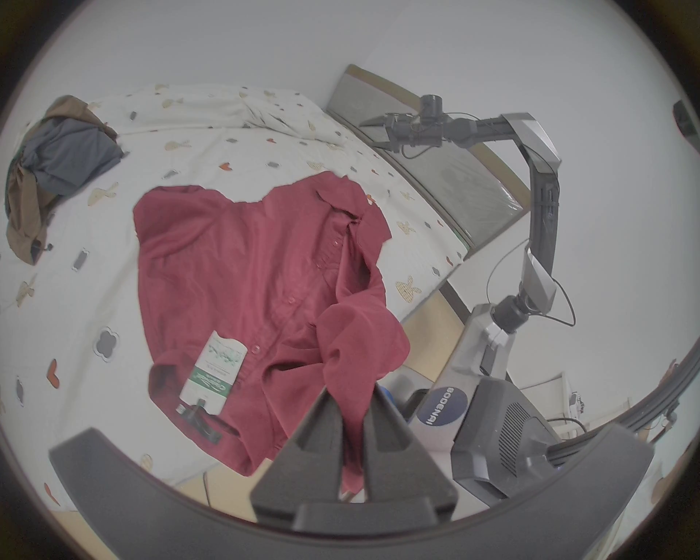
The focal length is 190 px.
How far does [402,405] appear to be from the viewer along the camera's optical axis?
0.410 metres

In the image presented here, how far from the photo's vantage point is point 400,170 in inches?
38.51

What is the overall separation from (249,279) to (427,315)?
101.8 centimetres

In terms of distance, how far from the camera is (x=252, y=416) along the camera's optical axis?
183mm

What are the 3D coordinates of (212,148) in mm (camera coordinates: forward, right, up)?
(404, -400, 383)

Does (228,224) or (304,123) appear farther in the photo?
(304,123)

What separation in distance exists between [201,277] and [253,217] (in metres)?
0.166

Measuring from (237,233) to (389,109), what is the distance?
1.182m

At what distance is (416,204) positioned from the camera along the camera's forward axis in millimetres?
816

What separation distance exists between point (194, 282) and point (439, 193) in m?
1.079

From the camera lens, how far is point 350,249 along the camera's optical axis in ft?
1.339

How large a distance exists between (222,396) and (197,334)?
0.286 feet

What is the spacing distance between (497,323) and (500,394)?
259mm

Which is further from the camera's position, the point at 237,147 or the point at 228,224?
the point at 237,147

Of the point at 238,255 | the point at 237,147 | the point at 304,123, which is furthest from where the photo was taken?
the point at 304,123

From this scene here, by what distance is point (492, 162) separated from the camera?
0.690 meters

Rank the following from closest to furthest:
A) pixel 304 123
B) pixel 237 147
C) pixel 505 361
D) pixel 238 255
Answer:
pixel 238 255, pixel 505 361, pixel 237 147, pixel 304 123

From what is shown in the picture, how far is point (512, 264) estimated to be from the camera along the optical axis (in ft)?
2.832

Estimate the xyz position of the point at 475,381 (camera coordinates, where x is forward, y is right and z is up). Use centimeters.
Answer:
(24.0, 19.5, -15.7)

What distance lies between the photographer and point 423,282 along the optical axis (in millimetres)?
517

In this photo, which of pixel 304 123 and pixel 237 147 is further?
pixel 304 123

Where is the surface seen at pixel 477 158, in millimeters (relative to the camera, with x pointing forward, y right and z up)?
(704, 610, 587)

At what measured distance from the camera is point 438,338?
1.005 meters
